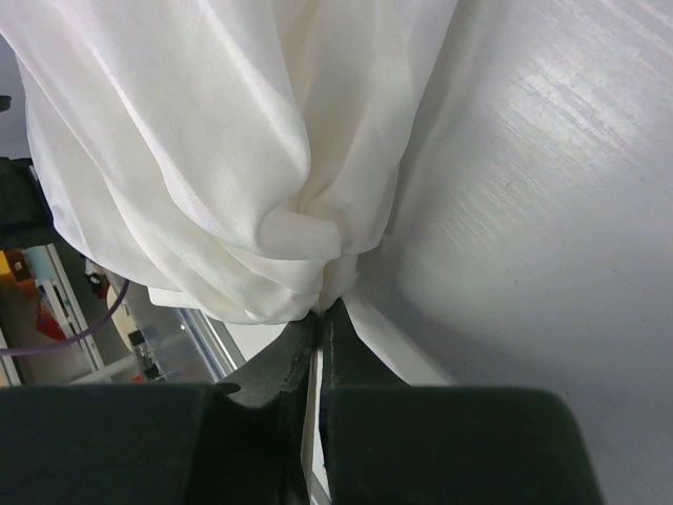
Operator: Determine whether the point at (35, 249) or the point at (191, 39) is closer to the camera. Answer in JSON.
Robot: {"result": "point at (191, 39)"}
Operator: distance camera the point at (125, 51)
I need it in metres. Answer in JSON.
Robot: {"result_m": 0.073}
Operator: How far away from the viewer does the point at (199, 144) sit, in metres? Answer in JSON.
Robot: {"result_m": 0.081}
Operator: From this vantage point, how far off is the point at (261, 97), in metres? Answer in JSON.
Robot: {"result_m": 0.076}
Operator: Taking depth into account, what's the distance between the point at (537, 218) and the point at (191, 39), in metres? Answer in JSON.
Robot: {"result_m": 0.076}
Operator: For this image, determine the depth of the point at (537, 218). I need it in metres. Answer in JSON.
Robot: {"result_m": 0.088}
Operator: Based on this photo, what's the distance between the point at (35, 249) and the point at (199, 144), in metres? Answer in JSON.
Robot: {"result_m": 2.721}
